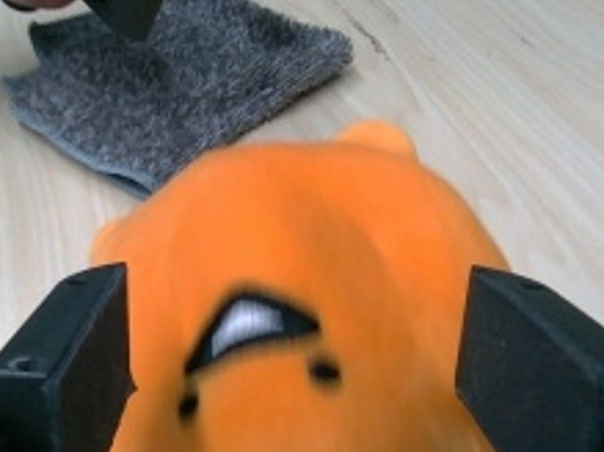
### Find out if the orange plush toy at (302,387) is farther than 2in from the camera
yes

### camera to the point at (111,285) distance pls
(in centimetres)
roughly 9.0cm

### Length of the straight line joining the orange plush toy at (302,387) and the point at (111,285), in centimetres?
roughly 3.9cm

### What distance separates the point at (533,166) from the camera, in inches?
roughly 11.8in

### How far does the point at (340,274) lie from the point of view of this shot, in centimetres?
roughly 13.0cm

